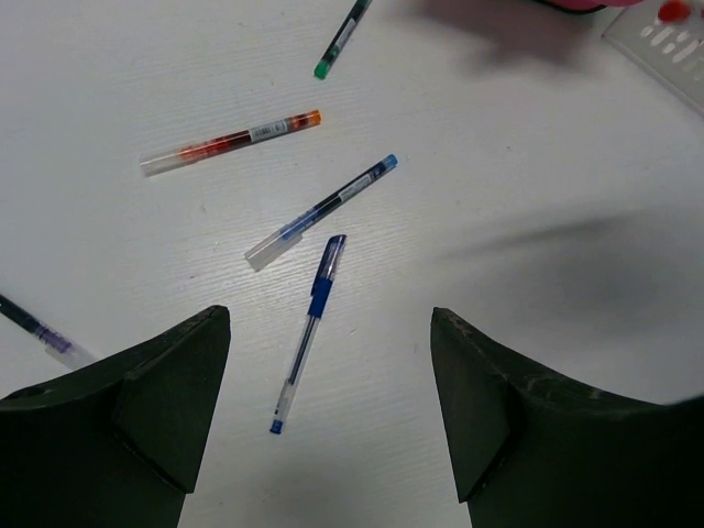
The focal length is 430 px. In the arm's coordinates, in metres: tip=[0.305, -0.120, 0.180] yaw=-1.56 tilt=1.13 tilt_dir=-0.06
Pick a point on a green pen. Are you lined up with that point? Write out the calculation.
Green pen: at (353, 19)
Where the gripper would land if lowered vertically: (303, 347)
Offset right in the image ~ 0.035 m
Offset up in the image ~ 0.274 m
Image right, in the arm's axes = (cos(yaw), sin(yaw)) = (cos(-1.56), sin(-1.56)) = (0.011, -1.000)
Image up, in the arm's axes = (-sin(yaw), cos(yaw)) = (1.000, 0.011)
Move = offset right * image right + offset up * image up = 0.035 * (0.011, -1.000) + 0.274 * (1.000, 0.011) = (0.274, -0.032) m
New position = tip + move = (0.305, -0.120) + (0.274, -0.032) = (0.579, -0.152) m
Distance to move = sqrt(0.274**2 + (-0.032)**2) = 0.276 m
Lined up (within 0.02 m)? 0.276 >= 0.02, so no
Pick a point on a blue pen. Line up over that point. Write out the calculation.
Blue pen: at (336, 244)
Where the gripper would land if lowered vertically: (303, 347)
Offset right in the image ~ 0.023 m
Offset up in the image ~ 0.076 m
Image right, in the arm's axes = (cos(yaw), sin(yaw)) = (cos(-1.56), sin(-1.56)) = (0.011, -1.000)
Image up, in the arm's axes = (-sin(yaw), cos(yaw)) = (1.000, 0.011)
Move = offset right * image right + offset up * image up = 0.023 * (0.011, -1.000) + 0.076 * (1.000, 0.011) = (0.076, -0.022) m
New position = tip + move = (0.305, -0.120) + (0.076, -0.022) = (0.381, -0.142) m
Distance to move = sqrt(0.076**2 + (-0.022)**2) = 0.079 m
Lined up to begin with (within 0.02 m)? 0.079 >= 0.02, so no
